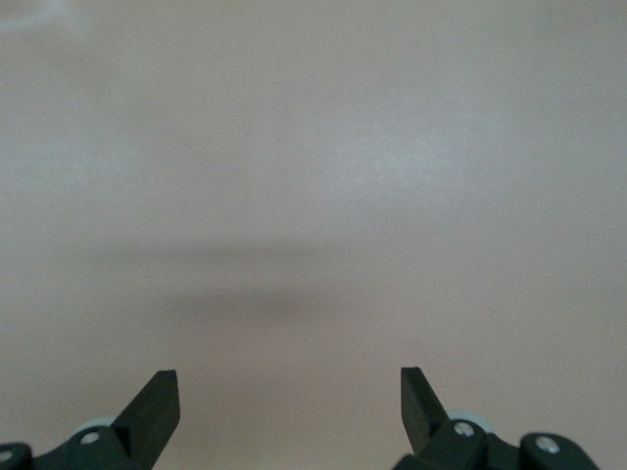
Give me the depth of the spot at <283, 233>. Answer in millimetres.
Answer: 608mm
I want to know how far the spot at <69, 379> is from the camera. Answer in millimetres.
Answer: 654mm
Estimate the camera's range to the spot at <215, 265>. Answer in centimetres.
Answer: 62.0cm
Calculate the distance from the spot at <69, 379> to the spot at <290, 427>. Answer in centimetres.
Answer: 39.4cm
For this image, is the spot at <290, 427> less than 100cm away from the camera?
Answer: yes
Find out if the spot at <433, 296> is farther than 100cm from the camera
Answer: no
